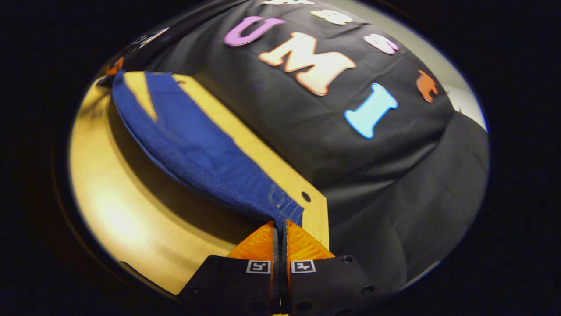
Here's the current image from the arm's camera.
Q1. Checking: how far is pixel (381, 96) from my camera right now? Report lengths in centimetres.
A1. 44.9 centimetres

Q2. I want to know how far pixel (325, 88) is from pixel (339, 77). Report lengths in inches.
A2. 3.8 inches

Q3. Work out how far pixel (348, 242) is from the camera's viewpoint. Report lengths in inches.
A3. 23.3 inches

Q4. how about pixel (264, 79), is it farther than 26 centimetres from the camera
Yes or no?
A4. yes

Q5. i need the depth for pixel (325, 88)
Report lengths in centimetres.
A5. 48.1 centimetres

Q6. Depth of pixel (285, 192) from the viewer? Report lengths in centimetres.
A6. 44.0 centimetres

